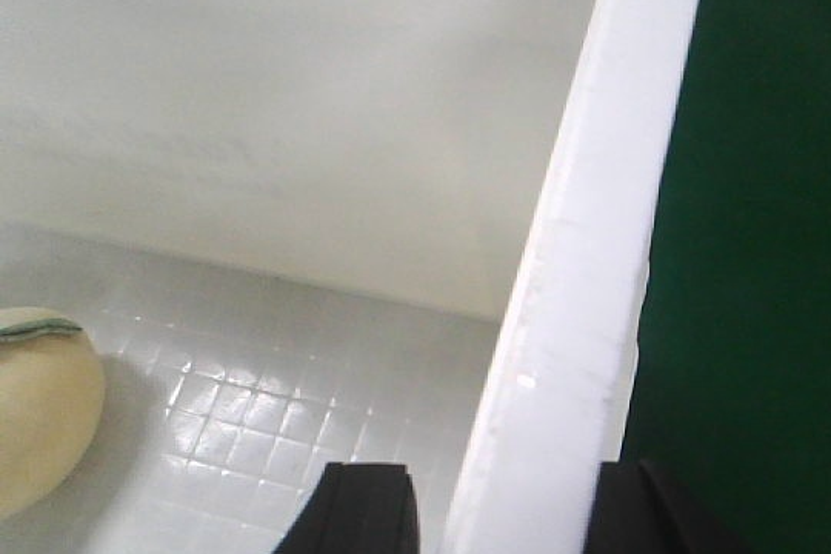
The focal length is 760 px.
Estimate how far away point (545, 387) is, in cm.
10.0
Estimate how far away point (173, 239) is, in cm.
35.1
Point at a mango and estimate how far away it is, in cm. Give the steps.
Pixel: (40, 410)
Opposite edges: (53, 311), (53, 490)
Size in pixels = 490 - 311 = 179 px
Real size ~ 7.4 cm
Depth = focal length * real size / size in pixels = 760 * 7.4 / 179 = 31.4 cm
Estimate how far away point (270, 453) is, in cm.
33.4
